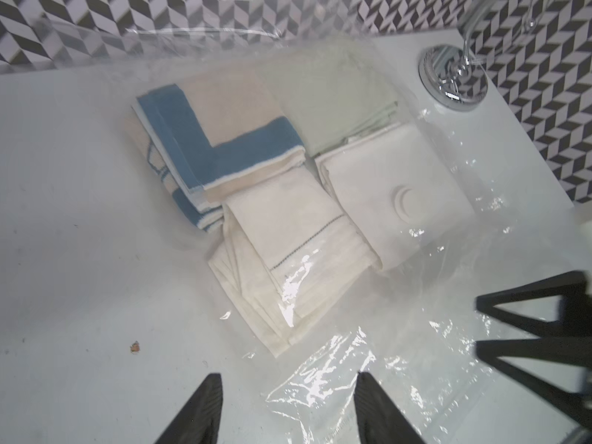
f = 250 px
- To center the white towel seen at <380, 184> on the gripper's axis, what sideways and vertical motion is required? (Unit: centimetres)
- Right by 17.7 cm; down by 2.8 cm.
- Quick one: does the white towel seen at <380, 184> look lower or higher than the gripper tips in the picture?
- Higher.
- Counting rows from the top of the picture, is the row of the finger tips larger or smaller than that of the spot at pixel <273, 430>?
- Smaller.
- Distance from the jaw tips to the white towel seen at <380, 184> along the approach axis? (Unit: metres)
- 0.312 m.
